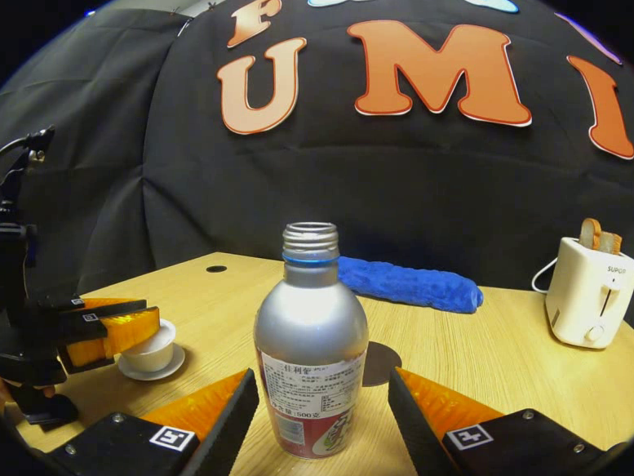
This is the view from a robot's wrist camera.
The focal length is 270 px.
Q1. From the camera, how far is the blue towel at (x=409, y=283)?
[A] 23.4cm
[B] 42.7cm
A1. B

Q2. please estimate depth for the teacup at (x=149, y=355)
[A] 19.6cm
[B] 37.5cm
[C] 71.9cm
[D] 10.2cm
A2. A

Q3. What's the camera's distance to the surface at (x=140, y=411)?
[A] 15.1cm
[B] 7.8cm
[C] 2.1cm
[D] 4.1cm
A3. A

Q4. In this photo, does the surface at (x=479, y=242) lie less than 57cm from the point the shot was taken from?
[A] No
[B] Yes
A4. B

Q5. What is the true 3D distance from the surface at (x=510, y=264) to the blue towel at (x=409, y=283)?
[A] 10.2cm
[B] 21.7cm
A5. B

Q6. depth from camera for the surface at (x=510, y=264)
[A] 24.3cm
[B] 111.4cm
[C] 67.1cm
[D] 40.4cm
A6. D

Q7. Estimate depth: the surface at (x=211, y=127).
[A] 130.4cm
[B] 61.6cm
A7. B

